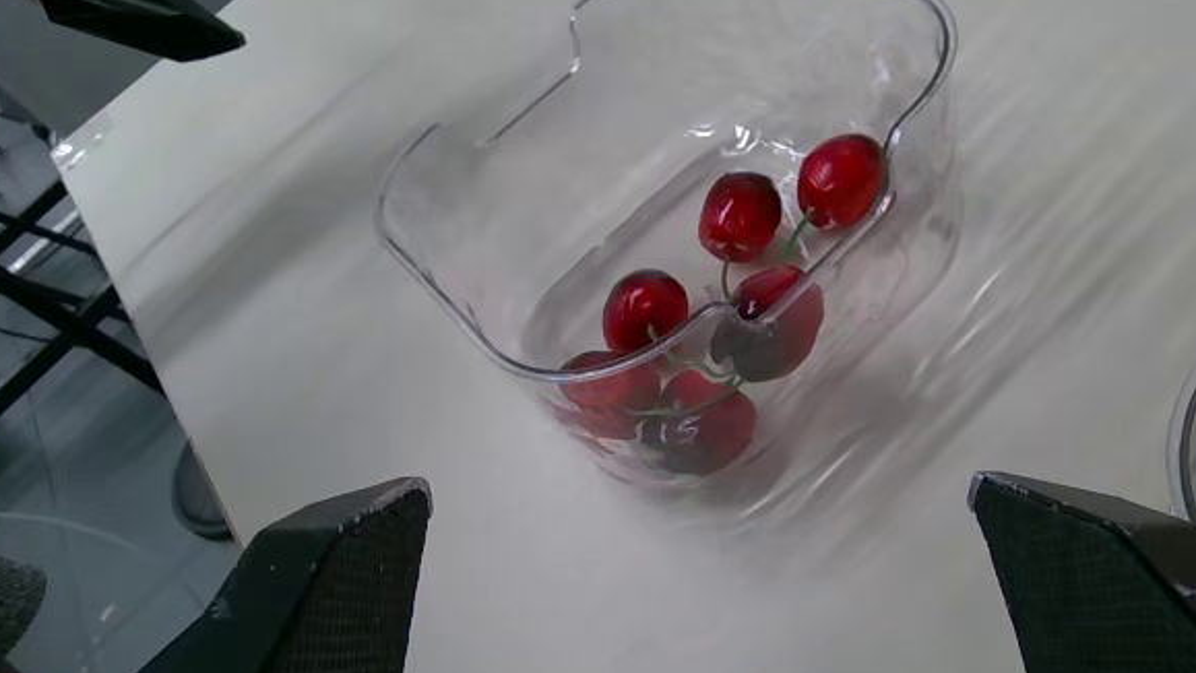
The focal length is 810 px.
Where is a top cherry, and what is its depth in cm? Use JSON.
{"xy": [837, 188], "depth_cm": 25.9}
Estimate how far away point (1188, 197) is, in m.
0.231
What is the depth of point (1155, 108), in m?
0.253
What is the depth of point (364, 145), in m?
0.458
